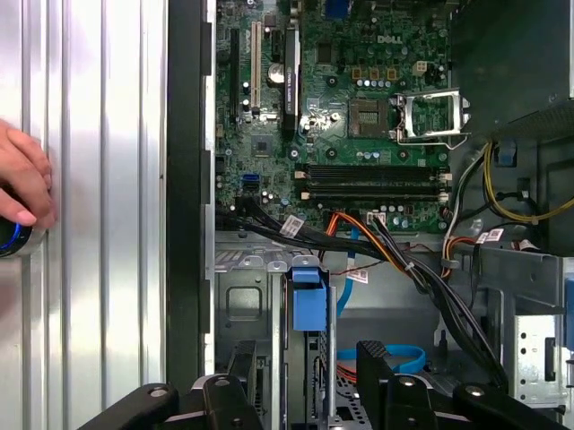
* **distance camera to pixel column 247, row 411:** 4 in
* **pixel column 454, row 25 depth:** 15 in
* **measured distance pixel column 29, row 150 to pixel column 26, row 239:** 3 in
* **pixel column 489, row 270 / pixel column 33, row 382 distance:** 18 in
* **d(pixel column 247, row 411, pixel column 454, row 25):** 17 in
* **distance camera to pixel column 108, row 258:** 15 in
